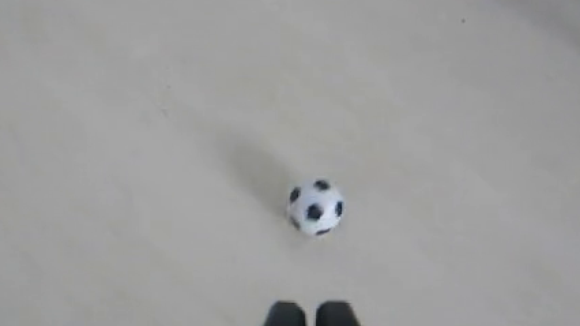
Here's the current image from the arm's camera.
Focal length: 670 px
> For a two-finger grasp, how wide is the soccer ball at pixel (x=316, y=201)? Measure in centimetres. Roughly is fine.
4 cm
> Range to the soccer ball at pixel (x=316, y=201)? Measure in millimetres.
429 mm
